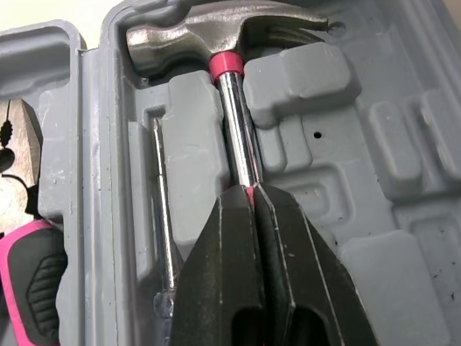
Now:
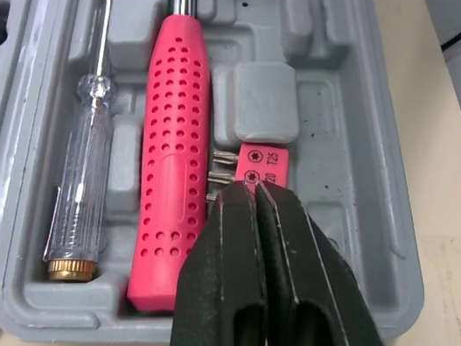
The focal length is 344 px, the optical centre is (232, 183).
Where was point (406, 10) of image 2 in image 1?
out of view
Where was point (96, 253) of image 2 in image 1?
out of view
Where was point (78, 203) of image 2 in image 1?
out of view
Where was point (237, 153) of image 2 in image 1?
out of view
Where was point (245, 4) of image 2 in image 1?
[318, 135]
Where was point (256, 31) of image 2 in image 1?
[342, 169]
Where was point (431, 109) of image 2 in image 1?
out of view
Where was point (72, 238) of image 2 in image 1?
out of view
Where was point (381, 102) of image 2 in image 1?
out of view
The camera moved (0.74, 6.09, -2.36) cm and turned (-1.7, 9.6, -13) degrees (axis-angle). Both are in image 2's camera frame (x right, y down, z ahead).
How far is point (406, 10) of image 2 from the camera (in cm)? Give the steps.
Same point in image 1: out of view, so can't triangulate
Estimated depth ~ 16.2 cm
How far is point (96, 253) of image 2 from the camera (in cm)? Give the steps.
Same point in image 1: out of view, so can't triangulate
Estimated depth ~ 10.6 cm
